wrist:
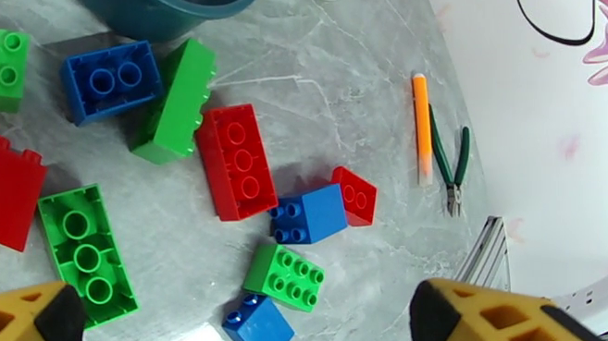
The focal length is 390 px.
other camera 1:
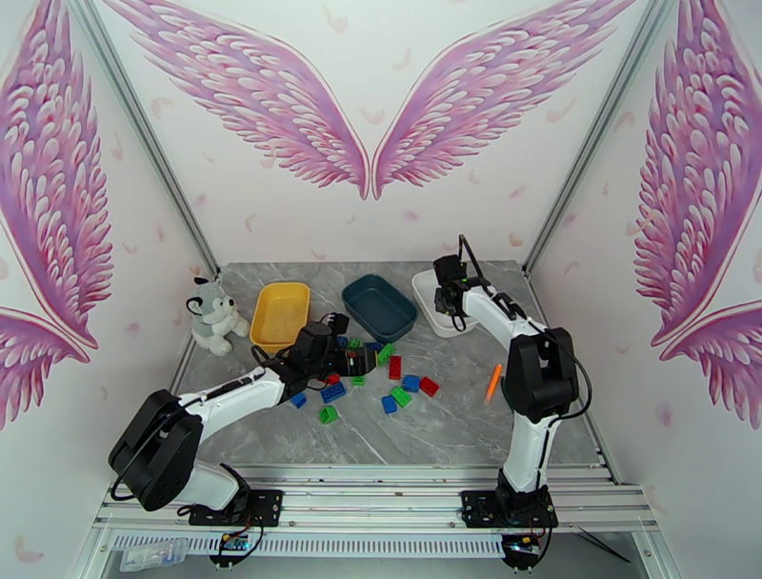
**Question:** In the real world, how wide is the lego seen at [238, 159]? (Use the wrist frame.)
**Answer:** 3.7 cm

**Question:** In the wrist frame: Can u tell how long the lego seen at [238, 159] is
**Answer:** 6.5 cm

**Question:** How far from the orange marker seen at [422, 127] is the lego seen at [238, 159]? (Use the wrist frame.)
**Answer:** 26.6 cm

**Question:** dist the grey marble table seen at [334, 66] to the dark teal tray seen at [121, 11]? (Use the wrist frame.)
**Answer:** 20.6 cm

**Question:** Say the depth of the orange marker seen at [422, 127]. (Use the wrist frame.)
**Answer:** 40.4 cm

